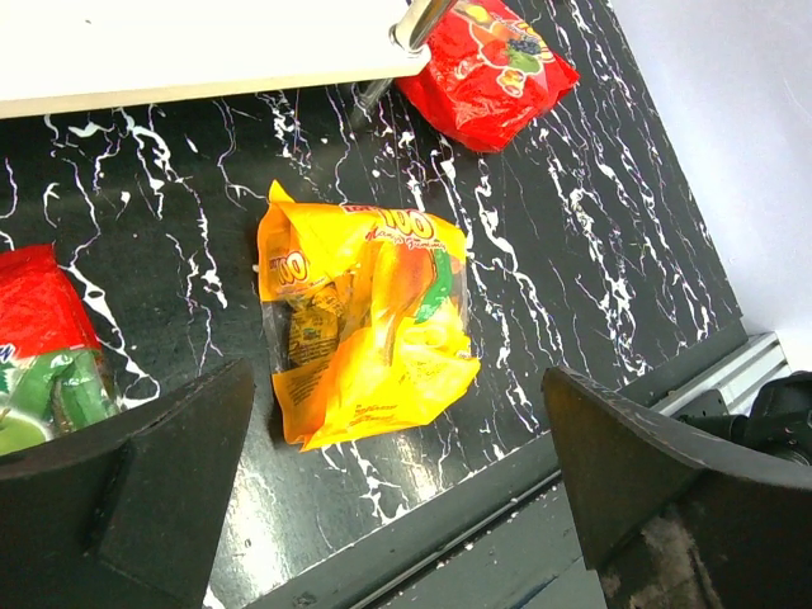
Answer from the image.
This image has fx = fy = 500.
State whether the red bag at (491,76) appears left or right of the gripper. right
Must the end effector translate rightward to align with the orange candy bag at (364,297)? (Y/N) N
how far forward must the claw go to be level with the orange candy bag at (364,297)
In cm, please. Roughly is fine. ~11 cm
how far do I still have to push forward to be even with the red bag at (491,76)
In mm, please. ~338 mm
